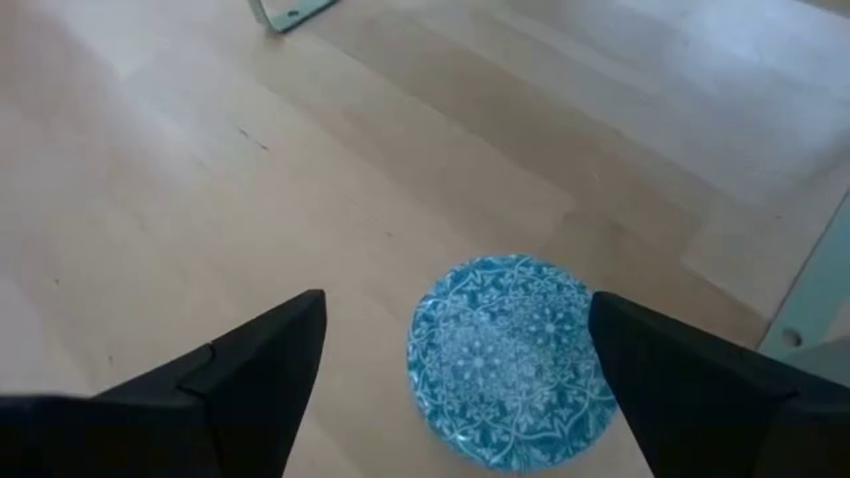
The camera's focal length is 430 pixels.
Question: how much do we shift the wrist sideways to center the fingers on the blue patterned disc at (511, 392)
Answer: right by 0.6 inches

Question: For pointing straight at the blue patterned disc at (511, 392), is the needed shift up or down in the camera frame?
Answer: down

